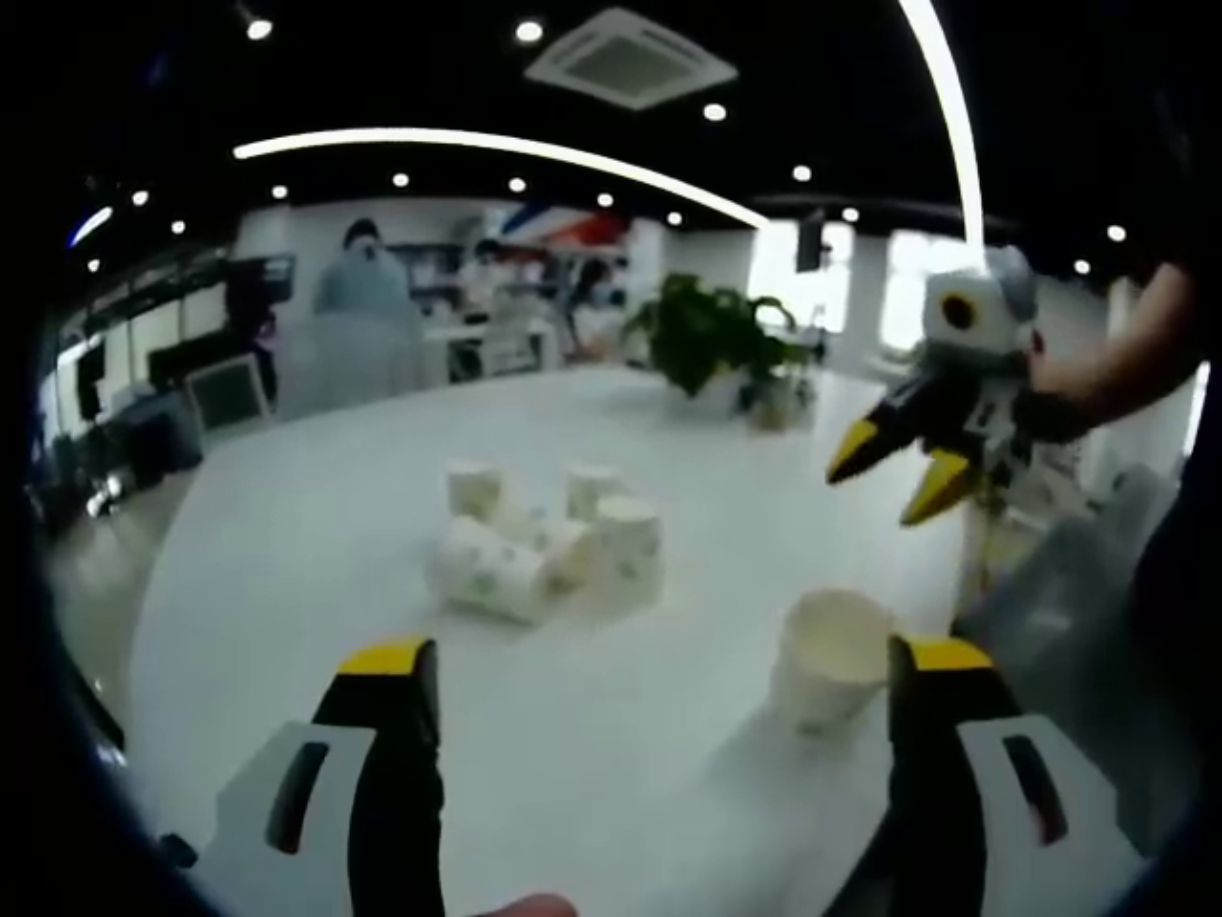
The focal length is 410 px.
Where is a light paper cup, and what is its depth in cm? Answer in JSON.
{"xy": [625, 524], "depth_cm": 29.5}
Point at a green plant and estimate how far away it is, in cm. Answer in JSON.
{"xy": [701, 333], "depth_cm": 72.9}
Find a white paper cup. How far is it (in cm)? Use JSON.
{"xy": [837, 686], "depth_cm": 16.3}
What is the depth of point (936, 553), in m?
0.412
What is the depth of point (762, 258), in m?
5.063
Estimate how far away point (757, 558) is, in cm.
39.9
